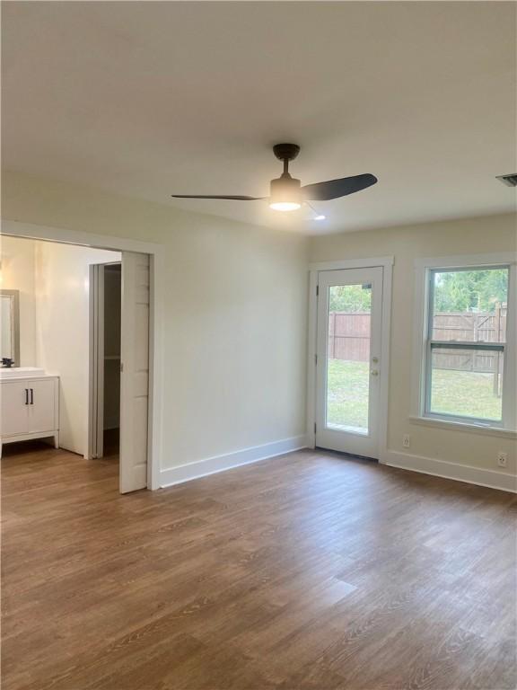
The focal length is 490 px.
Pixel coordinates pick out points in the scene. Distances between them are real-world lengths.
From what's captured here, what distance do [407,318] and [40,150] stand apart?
3.56 m

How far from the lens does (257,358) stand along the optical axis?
5152mm

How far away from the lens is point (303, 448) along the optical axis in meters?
5.69

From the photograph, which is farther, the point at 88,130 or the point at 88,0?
the point at 88,130

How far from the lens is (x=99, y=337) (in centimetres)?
504

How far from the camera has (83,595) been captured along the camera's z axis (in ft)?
8.57

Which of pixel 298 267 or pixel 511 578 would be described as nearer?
pixel 511 578

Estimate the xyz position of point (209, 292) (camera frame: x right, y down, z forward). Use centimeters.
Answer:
(-46, -50, 462)

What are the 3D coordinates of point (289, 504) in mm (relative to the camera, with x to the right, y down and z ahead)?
(250, 1284, 3939)

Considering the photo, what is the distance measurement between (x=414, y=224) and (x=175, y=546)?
144 inches

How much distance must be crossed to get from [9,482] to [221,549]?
2384 millimetres

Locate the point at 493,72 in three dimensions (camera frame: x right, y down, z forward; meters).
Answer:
(0.93, -1.08, 1.94)

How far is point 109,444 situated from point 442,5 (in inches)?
210

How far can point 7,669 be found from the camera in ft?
6.72

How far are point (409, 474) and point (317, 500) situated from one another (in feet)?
4.04

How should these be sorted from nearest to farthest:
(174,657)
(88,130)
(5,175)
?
(174,657), (88,130), (5,175)

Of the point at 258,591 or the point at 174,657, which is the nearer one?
the point at 174,657

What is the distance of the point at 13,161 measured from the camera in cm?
312

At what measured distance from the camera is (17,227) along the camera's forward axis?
3.36 m

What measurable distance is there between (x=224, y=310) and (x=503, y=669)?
3.48 meters

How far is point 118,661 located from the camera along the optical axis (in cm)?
210

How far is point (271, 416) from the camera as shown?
17.5 ft

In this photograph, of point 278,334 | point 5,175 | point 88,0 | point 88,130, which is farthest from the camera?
point 278,334
